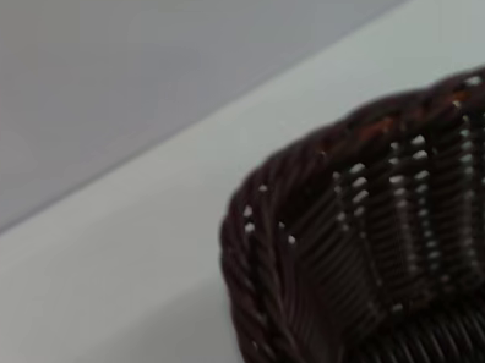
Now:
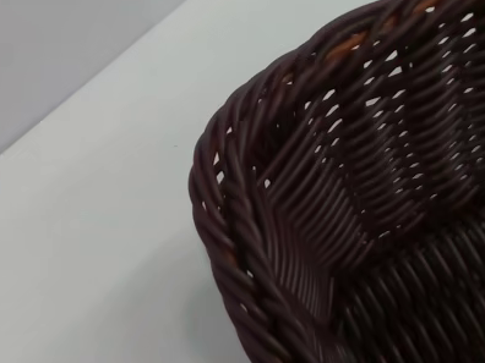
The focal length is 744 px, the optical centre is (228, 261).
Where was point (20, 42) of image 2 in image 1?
[154, 70]
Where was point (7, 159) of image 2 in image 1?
[118, 176]
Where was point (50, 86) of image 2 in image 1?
[170, 116]
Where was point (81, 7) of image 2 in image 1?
[213, 50]
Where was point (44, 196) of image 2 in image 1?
[146, 213]
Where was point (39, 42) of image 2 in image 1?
[170, 74]
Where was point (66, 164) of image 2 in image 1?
[171, 188]
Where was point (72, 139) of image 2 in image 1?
[180, 167]
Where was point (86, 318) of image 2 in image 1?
[168, 329]
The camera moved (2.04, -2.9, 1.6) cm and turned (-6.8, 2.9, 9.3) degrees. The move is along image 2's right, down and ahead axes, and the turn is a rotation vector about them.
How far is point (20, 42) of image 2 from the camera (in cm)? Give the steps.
Same point in image 1: (154, 70)
Lens distortion: small
Without the rotation = (154, 70) rotated by (6.8, -2.9, -9.3) degrees = (74, -10)
Parallax in x = 74 - 20 = 54 px
Pixels from centre = 74 - 228 = -154 px
Depth = (focal length · move right - pixels from centre · move ahead) / parallax = (744 · 2.04 - (-154) · 1.6) / 54 = (1517.76 - (-246.4)) / 54 = 1764.16 / 54 = 32.7 cm
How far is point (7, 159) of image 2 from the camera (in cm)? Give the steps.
Same point in image 1: (118, 176)
Lens distortion: small
Without the rotation = (118, 176) rotated by (6.8, -2.9, -9.3) degrees = (57, 107)
Parallax in y = 107 - 159 = -52 px
Pixels from centre = 107 - 261 = -154 px
Depth = (focal length · move down - pixels from centre · move ahead) / parallax = (744 · (-2.9) - (-154) · 1.6) / (-52) = (-2157.6 - (-246.4)) / (-52) = -1911.2 / (-52) = 36.8 cm
